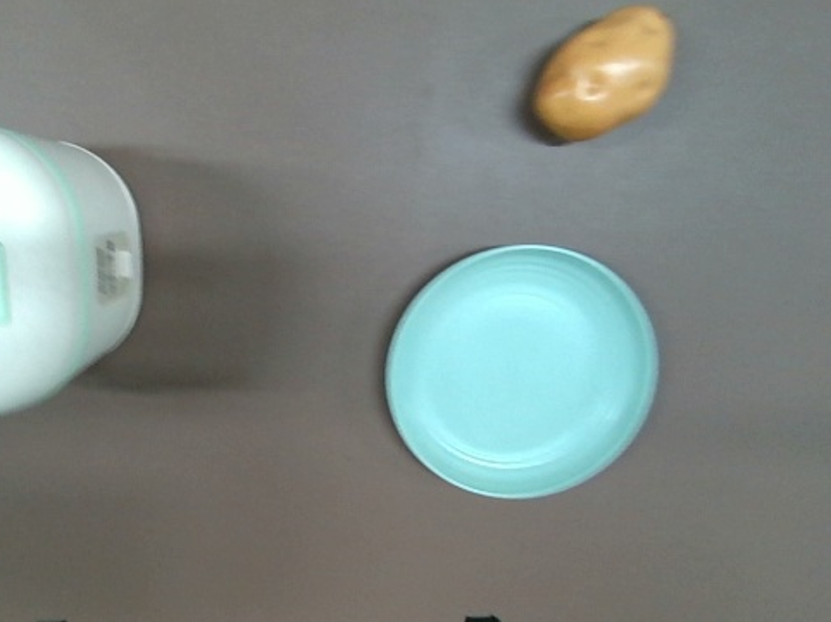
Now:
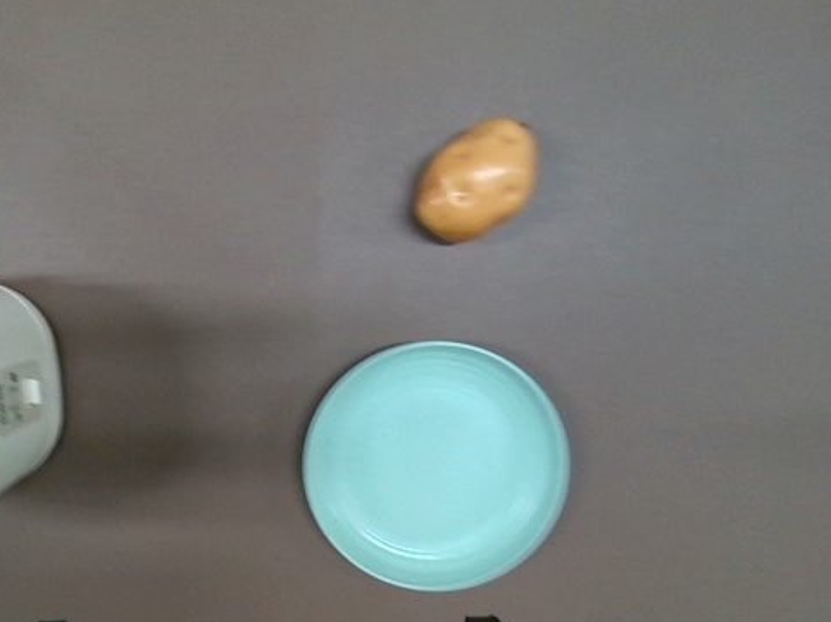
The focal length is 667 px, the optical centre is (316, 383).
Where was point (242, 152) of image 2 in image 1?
[352, 25]
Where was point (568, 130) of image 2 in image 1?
[703, 27]
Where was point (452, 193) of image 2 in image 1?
[582, 85]
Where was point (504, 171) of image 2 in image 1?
[639, 65]
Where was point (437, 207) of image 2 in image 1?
[562, 100]
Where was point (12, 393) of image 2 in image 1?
[110, 262]
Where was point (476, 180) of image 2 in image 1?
[610, 71]
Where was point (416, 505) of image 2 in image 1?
[494, 413]
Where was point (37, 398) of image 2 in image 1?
[128, 272]
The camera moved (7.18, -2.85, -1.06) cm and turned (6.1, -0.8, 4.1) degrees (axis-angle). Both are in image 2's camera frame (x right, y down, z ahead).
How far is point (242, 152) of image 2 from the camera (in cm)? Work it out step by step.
In image 1: (352, 25)
Lens distortion: small
With the camera's turn undone = (352, 25) rotated by (-6.1, 0.8, -4.1) degrees = (337, 110)
Disparity in x = 337 − 242 = 95 px
Pixels from centre = 337 − 316 = 21 px
Depth = (focal length × move right − pixels from centre × move ahead) / disparity = (667 × 7.18 − 21 × (-1.06)) / 95 = (4789.06 − (-22.26)) / 95 = 4811.32 / 95 = 50.6 cm
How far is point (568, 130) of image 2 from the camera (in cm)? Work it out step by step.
In image 1: (703, 27)
Lens distortion: small
With the camera's turn undone = (703, 27) rotated by (-6.1, 0.8, -4.1) degrees = (673, 86)
Disparity in x = 673 − 568 = 105 px
Pixels from centre = 673 − 316 = 357 px
Depth = (focal length × move right − pixels from centre × move ahead) / disparity = (667 × 7.18 − 357 × (-1.06)) / 105 = (4789.06 − (-378.42)) / 105 = 5167.48 / 105 = 49.2 cm
